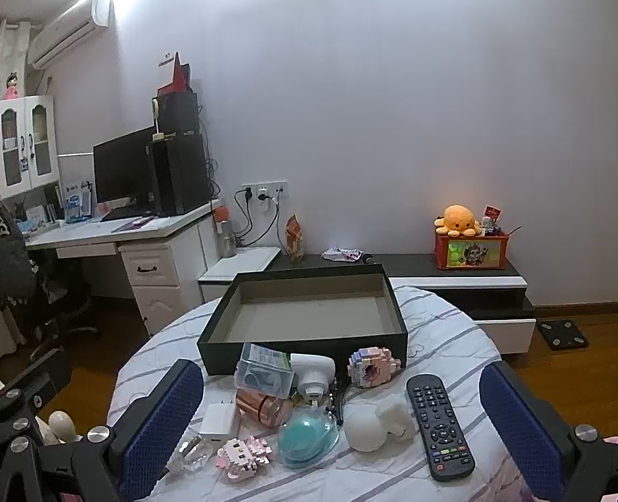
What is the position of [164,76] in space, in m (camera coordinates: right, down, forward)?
(-0.714, -0.847, 1.337)

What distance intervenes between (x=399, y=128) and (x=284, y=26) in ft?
2.593

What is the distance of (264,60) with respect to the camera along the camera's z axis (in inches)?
57.78

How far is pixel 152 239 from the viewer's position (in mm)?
1297

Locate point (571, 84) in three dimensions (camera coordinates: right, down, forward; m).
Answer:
(1.323, -0.906, 1.151)

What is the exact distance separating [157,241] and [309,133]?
2.836ft

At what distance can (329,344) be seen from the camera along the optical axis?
400mm

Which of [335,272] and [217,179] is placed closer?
[335,272]

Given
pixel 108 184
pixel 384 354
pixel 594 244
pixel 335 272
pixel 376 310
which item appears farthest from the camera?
pixel 108 184

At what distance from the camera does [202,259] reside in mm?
1543

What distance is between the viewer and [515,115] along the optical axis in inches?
50.87

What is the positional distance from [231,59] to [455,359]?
1702 mm

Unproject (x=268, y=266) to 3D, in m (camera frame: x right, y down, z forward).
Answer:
(-0.195, 0.073, 1.570)

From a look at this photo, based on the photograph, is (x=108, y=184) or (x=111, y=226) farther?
(x=108, y=184)

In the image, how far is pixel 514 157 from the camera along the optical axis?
1.360 metres

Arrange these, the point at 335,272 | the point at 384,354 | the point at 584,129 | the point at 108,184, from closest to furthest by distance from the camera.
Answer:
the point at 384,354 < the point at 335,272 < the point at 584,129 < the point at 108,184

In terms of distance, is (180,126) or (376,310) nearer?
(376,310)

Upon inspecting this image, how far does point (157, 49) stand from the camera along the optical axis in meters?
1.544

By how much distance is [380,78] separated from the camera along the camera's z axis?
1.392 m

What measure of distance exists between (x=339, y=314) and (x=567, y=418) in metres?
1.143

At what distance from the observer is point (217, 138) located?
164.7 cm

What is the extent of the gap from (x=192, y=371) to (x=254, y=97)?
65.84 inches

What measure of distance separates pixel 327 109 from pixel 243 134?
44.7 centimetres
